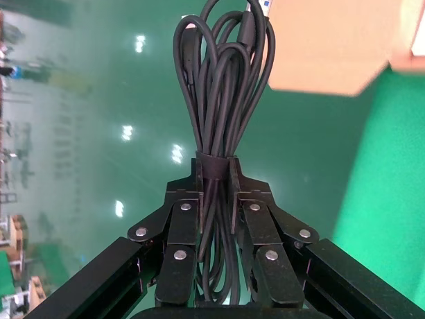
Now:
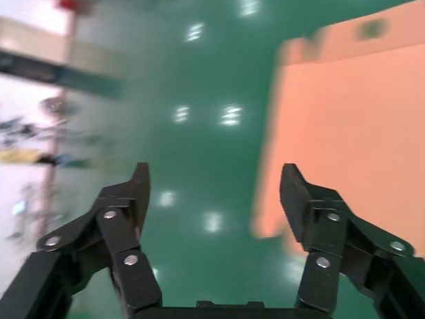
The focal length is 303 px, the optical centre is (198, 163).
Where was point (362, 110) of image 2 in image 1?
out of view
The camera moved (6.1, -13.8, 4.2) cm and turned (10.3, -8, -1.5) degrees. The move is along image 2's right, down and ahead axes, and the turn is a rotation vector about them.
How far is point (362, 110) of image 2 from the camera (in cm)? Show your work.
In image 1: out of view, so can't triangulate
Depth ≈ 35.5 cm
